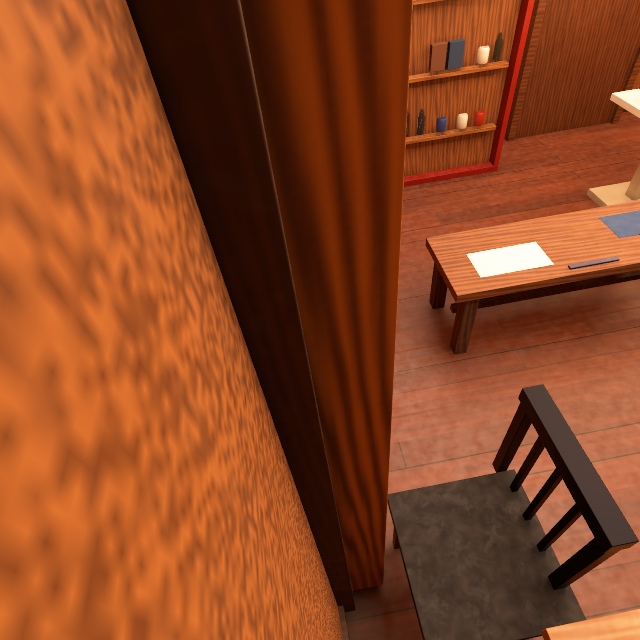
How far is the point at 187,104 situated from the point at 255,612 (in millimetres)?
326

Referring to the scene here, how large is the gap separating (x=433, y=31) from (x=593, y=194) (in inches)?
63.11

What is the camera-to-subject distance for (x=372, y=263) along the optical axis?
479 mm

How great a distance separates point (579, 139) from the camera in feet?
12.343

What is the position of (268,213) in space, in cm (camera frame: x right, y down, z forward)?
(-4.1, -8.4, 34.4)

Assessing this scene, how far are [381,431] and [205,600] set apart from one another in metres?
0.602

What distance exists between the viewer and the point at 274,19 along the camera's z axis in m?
0.303

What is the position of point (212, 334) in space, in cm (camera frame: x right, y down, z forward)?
(-7.4, 1.0, 30.0)

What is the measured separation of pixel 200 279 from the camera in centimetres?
29.4

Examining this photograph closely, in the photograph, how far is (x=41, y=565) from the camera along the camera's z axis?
3.63 inches

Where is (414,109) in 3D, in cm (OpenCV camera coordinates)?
(68.3, -152.1, 315.2)

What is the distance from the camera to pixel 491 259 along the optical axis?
2138mm

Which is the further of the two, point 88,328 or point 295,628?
point 295,628

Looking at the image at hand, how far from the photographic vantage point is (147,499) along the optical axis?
0.490 ft

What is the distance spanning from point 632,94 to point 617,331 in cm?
153.4

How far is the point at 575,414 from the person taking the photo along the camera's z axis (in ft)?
6.791

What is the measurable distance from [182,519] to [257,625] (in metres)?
0.149

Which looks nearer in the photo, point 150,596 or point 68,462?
point 68,462

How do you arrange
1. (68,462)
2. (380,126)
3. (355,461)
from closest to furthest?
(68,462)
(380,126)
(355,461)

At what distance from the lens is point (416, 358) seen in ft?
7.795

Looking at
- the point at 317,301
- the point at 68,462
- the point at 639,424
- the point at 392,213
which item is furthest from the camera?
the point at 639,424

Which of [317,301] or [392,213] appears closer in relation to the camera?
[392,213]

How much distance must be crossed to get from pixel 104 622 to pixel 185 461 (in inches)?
3.39
